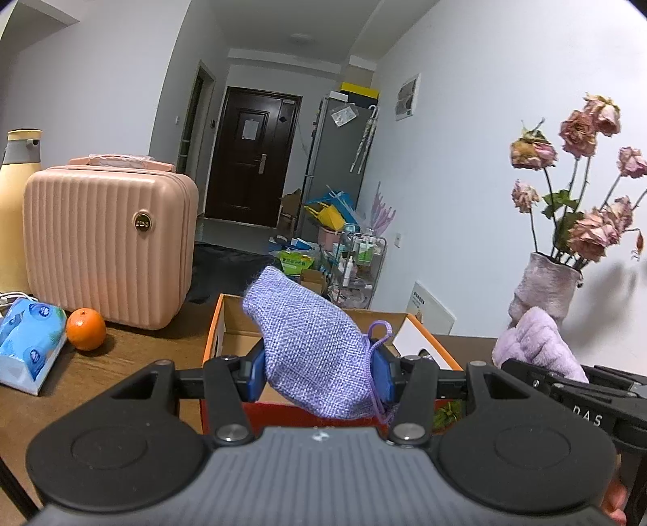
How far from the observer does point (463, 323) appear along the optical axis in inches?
43.66

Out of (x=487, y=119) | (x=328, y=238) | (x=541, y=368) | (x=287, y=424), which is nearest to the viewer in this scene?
(x=541, y=368)

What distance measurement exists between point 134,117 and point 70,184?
8.015 feet

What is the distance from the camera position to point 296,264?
2.648 metres

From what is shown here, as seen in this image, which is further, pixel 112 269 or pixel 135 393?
pixel 112 269

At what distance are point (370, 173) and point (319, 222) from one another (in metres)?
0.668

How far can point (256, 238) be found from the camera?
13.502ft

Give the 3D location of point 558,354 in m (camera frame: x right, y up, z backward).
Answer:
(0.163, -0.058, -0.156)

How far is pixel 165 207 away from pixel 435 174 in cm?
148.4

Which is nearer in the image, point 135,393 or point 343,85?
point 135,393

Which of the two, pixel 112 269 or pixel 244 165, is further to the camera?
pixel 244 165

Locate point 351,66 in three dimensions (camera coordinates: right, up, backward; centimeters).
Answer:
(36.4, 249.9, -310.0)

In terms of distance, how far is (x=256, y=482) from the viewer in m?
0.044

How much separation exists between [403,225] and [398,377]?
1.831 metres

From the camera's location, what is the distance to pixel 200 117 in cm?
340.1

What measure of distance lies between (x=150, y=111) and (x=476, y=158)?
247.9 cm

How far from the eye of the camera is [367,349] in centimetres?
13.5

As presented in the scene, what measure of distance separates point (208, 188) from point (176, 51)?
8.649 ft

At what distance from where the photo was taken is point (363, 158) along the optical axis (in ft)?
9.443

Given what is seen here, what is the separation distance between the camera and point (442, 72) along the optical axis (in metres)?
1.449

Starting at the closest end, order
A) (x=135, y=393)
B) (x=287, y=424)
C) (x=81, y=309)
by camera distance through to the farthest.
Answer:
(x=135, y=393) → (x=287, y=424) → (x=81, y=309)

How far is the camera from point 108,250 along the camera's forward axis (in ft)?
1.148

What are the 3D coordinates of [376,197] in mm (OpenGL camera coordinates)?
(453, 602, -2438)
